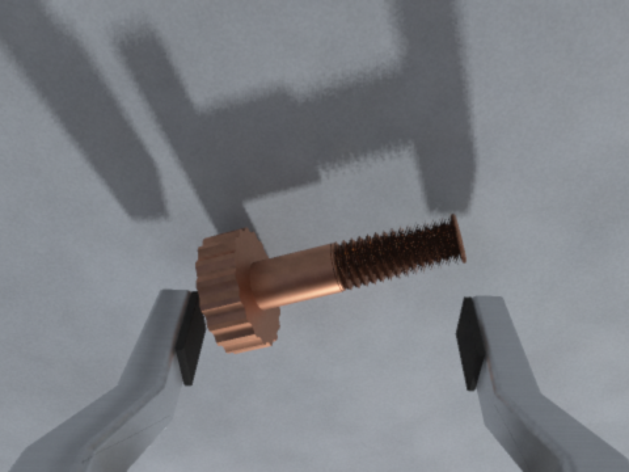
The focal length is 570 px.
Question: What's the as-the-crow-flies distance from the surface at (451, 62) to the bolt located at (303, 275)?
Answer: 56mm

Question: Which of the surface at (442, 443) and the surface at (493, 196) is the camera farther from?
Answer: the surface at (442, 443)

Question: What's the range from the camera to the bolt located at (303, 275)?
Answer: 128mm

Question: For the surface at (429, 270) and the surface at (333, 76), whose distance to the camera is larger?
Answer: the surface at (429, 270)

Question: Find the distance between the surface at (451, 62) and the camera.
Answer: 116mm

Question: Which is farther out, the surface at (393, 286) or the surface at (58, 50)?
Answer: the surface at (393, 286)

